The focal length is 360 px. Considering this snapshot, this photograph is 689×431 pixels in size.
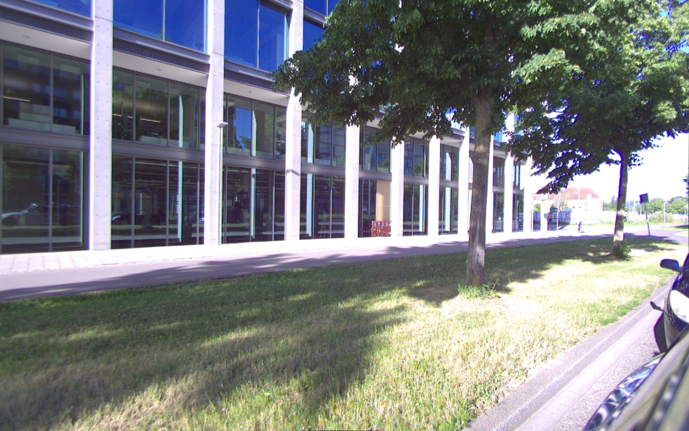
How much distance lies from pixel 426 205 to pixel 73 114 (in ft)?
76.0

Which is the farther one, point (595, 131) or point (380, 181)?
point (380, 181)

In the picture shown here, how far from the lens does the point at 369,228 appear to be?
903 inches

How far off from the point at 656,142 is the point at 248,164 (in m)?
16.3

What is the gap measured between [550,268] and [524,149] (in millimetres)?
6901

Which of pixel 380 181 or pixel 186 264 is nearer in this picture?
pixel 186 264

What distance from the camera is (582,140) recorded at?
12.1 meters

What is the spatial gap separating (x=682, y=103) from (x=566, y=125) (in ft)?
10.9

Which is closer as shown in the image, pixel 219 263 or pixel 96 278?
pixel 96 278

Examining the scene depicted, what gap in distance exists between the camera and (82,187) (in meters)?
12.9

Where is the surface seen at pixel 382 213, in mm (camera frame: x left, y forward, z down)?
(-2760, 23124, 106)

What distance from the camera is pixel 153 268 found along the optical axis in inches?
340

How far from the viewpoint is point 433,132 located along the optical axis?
8150 millimetres

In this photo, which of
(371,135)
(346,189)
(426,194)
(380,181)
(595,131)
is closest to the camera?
(371,135)

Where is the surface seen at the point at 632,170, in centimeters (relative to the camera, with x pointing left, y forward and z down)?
(-1055, 1287, -144)

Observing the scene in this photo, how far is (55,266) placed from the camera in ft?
28.6

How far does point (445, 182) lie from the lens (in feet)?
89.8

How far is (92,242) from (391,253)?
32.4 feet

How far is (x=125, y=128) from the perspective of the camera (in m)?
23.7

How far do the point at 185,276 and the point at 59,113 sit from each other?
9.12m

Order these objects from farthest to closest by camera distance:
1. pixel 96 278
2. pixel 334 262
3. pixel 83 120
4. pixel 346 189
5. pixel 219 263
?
pixel 346 189 > pixel 83 120 > pixel 334 262 > pixel 219 263 > pixel 96 278

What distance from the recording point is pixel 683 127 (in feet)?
44.0

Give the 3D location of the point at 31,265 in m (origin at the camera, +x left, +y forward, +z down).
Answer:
(7.52, 8.69, 1.27)
